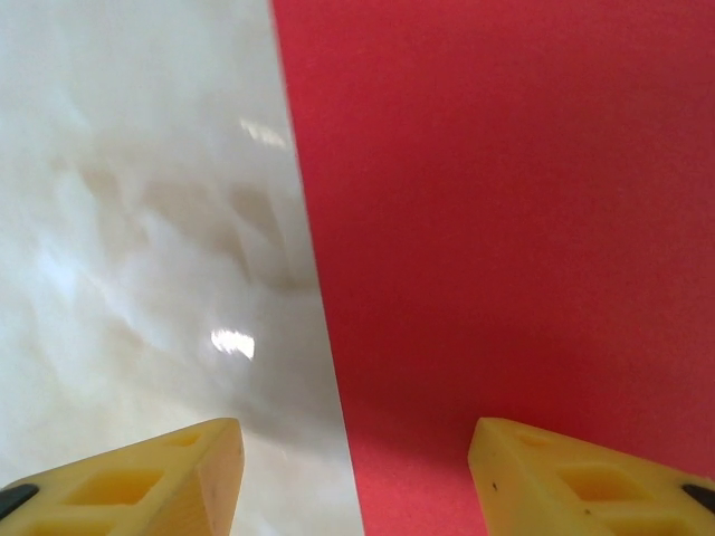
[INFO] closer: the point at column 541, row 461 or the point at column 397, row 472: the point at column 541, row 461
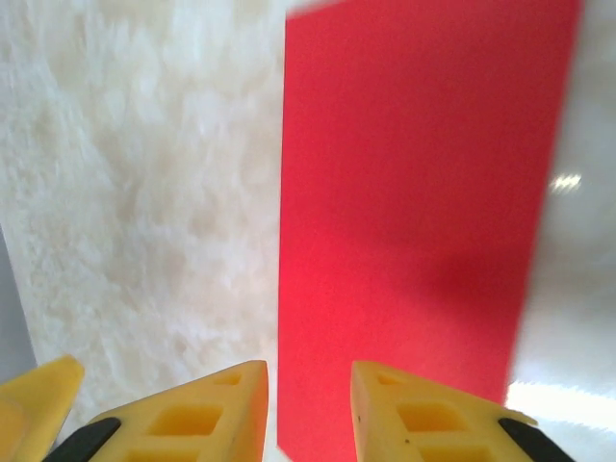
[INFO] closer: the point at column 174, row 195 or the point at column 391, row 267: the point at column 391, row 267
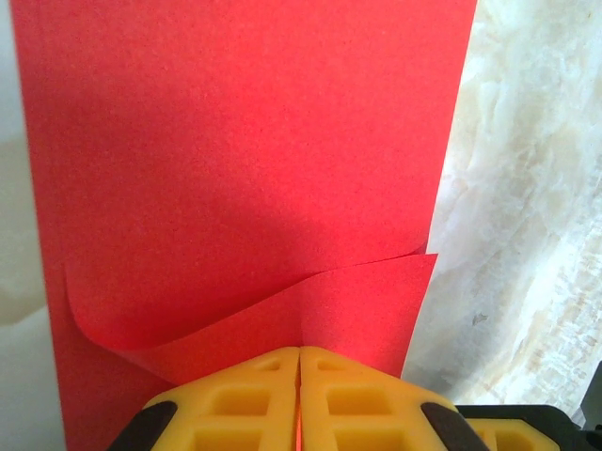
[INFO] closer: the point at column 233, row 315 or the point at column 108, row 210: the point at column 108, row 210
